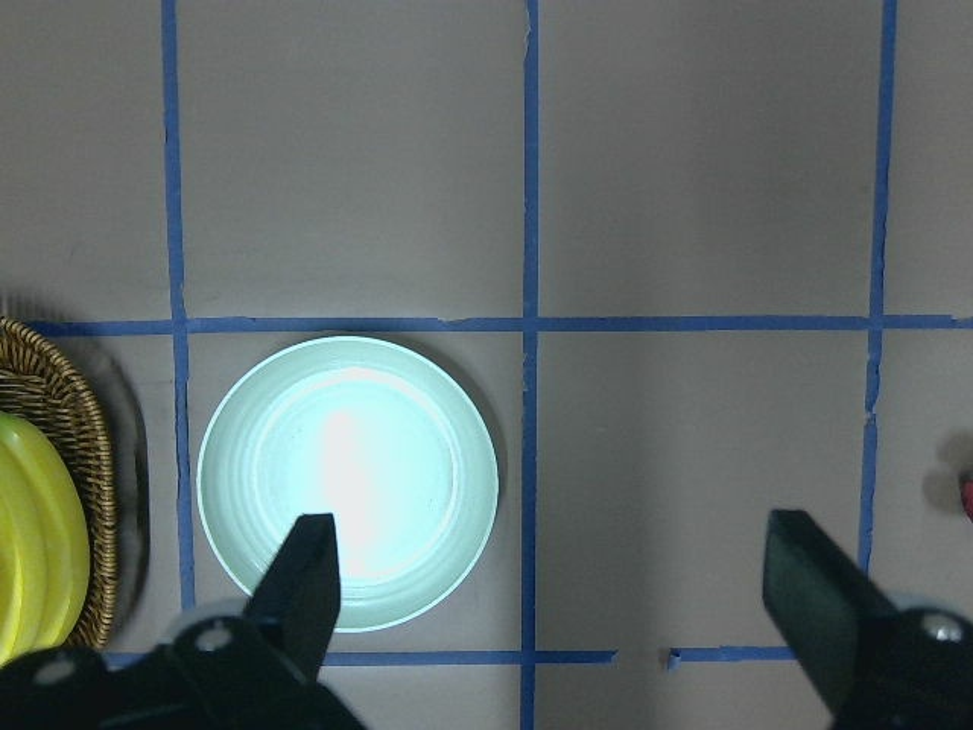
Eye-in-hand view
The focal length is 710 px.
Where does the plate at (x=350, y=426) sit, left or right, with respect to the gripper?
left

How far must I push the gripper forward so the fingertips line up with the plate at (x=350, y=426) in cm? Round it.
31 centimeters

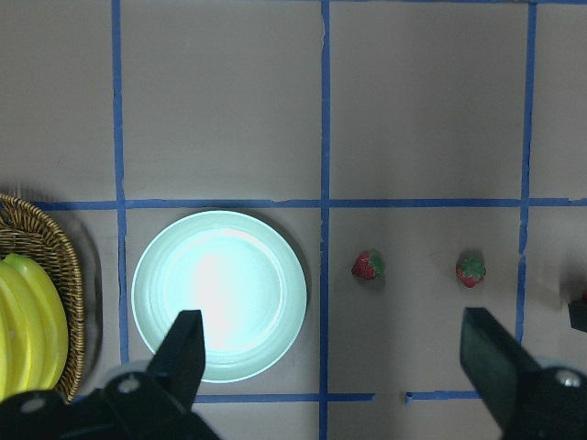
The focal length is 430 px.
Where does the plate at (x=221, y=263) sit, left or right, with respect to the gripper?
left

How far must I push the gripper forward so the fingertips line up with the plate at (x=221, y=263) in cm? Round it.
33 centimeters

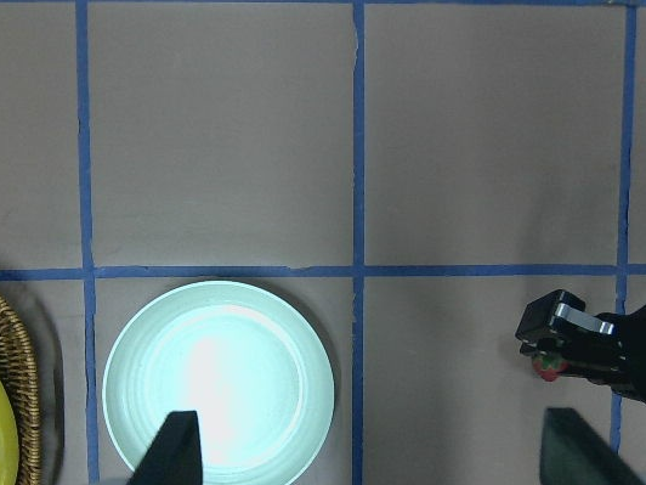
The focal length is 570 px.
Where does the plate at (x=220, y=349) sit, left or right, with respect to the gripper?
left

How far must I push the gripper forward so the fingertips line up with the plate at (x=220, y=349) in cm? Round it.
33 centimeters

